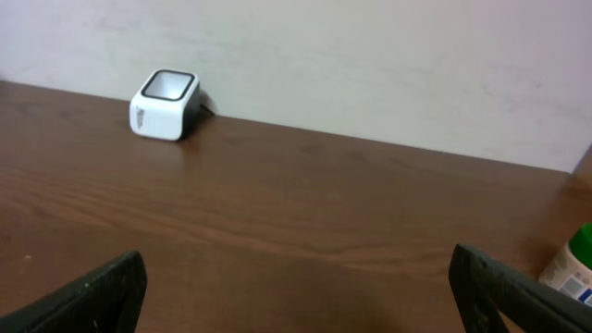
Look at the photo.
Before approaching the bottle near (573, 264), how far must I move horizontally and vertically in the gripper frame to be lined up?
right: 279mm, then down: 143mm

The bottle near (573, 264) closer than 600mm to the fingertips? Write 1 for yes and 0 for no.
1

